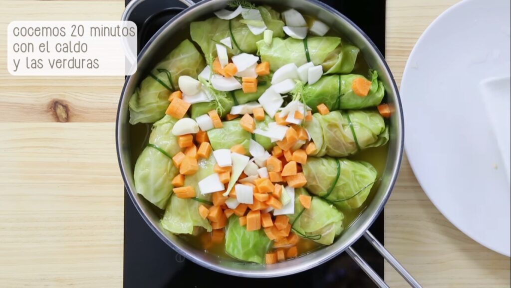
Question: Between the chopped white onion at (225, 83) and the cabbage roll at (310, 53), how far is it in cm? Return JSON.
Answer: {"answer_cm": 9.2}

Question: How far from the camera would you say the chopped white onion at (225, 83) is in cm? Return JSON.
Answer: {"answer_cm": 63.0}

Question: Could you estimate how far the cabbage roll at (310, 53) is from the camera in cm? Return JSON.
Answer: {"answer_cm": 64.3}

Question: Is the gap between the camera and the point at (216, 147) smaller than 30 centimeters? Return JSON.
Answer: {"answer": false}

